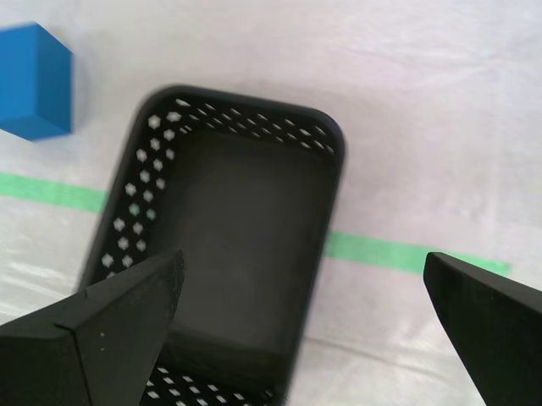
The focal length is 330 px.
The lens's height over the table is 0.240 m.
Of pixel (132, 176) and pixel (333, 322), pixel (132, 176) is higher.
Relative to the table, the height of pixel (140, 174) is 0.040 m.
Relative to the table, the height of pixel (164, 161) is 0.018 m.
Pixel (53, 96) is 0.021 m above the table.
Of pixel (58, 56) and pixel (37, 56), pixel (58, 56) is lower.
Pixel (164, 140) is 0.027 m above the table.
